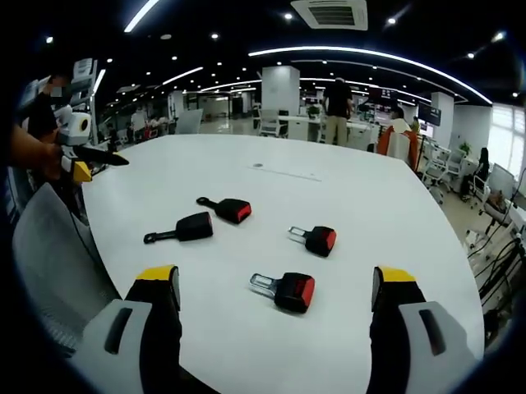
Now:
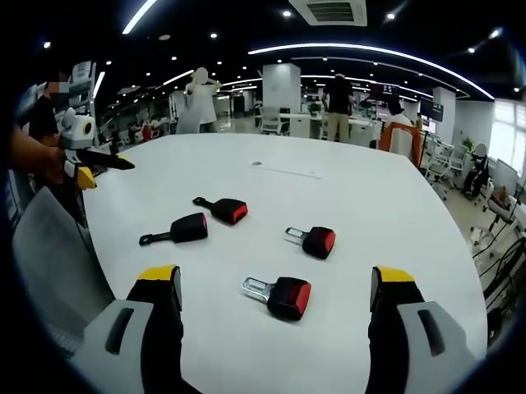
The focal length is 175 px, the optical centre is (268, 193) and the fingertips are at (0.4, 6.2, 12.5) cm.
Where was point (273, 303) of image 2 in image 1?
[279, 297]
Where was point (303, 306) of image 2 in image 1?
[308, 300]
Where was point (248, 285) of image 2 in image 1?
[255, 281]
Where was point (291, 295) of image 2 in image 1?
[297, 289]
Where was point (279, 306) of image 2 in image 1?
[285, 299]
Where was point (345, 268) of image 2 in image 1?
[347, 265]
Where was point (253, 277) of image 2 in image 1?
[260, 274]
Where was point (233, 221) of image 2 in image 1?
[238, 220]
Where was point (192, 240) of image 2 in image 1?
[197, 238]
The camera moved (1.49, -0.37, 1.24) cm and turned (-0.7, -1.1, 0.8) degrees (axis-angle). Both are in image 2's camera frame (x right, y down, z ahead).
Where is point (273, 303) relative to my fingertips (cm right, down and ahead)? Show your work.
In image 1: (279, 297)
Lens distortion: too large to triangulate
Depth by eye ~ 18.2 cm
Right of the camera ~ 0.5 cm
Down from the camera ~ 13.5 cm
From the fingertips = (right, down, depth) - fingertips = (0.5, 13.5, 18.2) - (0.4, 6.2, 12.5) = (0.1, 7.3, 5.7) cm
Would the fingertips close on that exact spot? no
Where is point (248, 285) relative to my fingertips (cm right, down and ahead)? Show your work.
In image 1: (255, 281)
Lens distortion: too large to triangulate
Depth by eye ~ 22.3 cm
Right of the camera ~ -2.9 cm
Down from the camera ~ 13.1 cm
From the fingertips = (right, down, depth) - fingertips = (-2.9, 13.1, 22.3) - (0.4, 6.2, 12.5) = (-3.3, 6.9, 9.8) cm
Would the fingertips close on that exact spot? no
